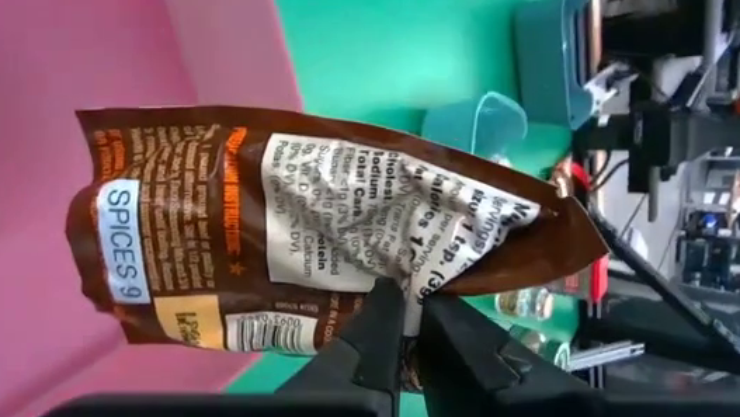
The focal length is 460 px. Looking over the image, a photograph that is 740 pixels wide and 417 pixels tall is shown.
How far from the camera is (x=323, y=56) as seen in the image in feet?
1.01

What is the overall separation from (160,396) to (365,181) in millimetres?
74

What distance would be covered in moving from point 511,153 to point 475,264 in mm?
481

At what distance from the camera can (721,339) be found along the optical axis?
0.70 meters

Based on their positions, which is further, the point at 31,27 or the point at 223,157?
the point at 31,27

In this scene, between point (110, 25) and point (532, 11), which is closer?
point (110, 25)

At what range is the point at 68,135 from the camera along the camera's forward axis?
0.20 meters

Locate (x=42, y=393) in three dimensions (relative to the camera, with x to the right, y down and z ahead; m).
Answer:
(-0.144, 0.082, 0.196)

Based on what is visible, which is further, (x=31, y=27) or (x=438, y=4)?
(x=438, y=4)

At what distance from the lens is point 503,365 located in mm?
64

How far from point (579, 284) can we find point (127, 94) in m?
0.58

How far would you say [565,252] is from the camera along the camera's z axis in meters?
0.10

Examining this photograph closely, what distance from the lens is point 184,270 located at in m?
0.11

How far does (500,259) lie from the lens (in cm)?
10.1

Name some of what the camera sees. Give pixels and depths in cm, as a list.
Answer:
- brown foil sachet [322, 228]: 10.6 cm

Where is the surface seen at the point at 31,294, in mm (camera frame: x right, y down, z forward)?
(-144, 37, 190)

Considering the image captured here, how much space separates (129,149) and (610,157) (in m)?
0.80

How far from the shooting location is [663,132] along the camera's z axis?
62.7 cm
